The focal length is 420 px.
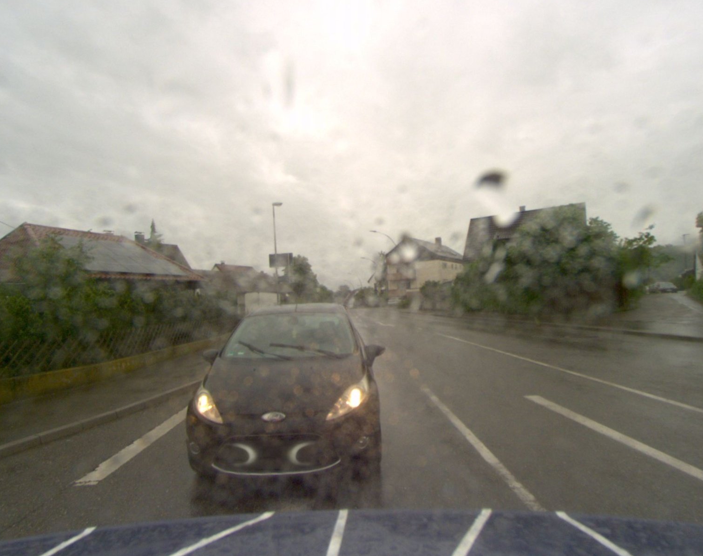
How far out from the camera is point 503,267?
1007 inches

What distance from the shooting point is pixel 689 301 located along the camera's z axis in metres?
23.2

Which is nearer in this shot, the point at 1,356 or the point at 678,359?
the point at 1,356

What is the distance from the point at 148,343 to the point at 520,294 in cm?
1947

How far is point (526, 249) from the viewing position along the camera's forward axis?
22.4 meters

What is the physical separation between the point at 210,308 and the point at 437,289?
2791cm

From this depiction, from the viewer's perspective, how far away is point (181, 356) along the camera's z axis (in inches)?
428

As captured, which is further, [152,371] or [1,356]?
[152,371]

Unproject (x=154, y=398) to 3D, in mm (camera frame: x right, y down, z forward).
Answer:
(-3331, 2017, 6967)

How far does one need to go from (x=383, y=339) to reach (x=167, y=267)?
11.2 m

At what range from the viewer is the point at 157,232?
1751 inches

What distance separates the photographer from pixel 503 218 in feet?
136

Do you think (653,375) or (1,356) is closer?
(1,356)

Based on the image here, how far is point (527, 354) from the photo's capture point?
10869mm

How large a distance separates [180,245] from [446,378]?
177 ft

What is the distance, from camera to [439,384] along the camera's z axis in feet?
25.0

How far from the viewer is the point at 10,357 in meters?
6.50

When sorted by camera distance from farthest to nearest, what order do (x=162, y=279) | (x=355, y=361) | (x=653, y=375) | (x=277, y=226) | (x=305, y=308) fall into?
1. (x=305, y=308)
2. (x=277, y=226)
3. (x=162, y=279)
4. (x=653, y=375)
5. (x=355, y=361)

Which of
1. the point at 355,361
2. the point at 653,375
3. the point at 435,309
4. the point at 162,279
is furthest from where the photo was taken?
the point at 435,309

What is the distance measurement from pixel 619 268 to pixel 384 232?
110 feet

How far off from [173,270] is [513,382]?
55.4 ft

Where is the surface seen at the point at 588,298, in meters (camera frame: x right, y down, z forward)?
(11.51, 1.06, 20.84)

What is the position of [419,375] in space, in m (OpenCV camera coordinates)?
(1.38, 2.00, 8.56)
